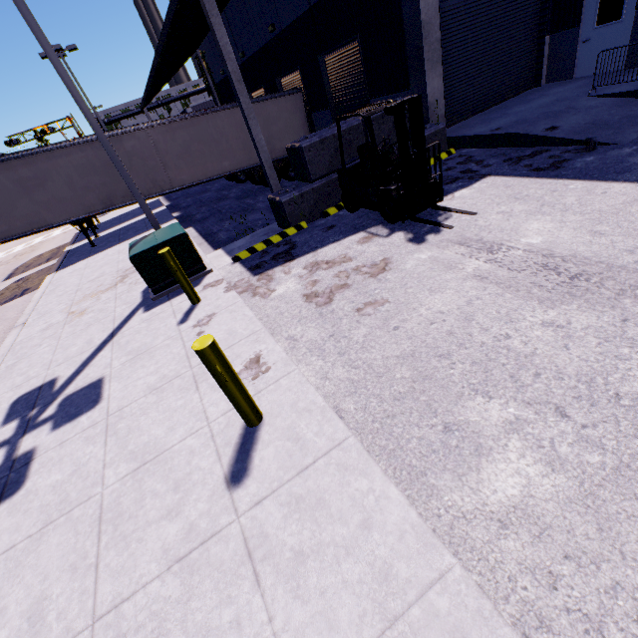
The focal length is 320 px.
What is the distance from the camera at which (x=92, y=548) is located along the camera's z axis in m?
2.96

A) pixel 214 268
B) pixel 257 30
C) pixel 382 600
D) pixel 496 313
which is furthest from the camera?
pixel 257 30

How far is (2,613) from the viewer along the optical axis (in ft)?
8.96

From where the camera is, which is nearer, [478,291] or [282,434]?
[282,434]

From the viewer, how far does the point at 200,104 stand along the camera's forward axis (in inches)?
2318

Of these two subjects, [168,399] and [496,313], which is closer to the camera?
[496,313]

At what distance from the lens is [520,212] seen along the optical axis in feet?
19.2

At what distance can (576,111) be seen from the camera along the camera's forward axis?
8.70 metres

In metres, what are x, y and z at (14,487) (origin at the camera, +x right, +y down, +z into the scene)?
(-3.70, 2.05, 3.88)

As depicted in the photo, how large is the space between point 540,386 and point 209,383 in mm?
3859

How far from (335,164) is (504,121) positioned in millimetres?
5721

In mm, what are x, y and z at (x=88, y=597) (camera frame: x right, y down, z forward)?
(-1902, 2296, 2629)

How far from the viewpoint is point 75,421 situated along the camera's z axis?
4.57 metres

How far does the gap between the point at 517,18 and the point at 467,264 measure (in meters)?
12.0

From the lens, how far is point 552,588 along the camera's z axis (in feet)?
6.56

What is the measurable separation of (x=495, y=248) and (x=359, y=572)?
16.0 ft

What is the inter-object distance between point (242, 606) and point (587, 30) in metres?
17.5

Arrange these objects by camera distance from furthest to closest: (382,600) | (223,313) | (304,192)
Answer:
(304,192), (223,313), (382,600)

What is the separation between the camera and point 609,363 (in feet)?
10.0

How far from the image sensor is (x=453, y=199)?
23.6ft

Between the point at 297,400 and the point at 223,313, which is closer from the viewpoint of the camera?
the point at 297,400

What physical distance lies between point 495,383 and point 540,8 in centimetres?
1521

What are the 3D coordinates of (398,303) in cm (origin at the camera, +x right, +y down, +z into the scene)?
(119, -23, 477)
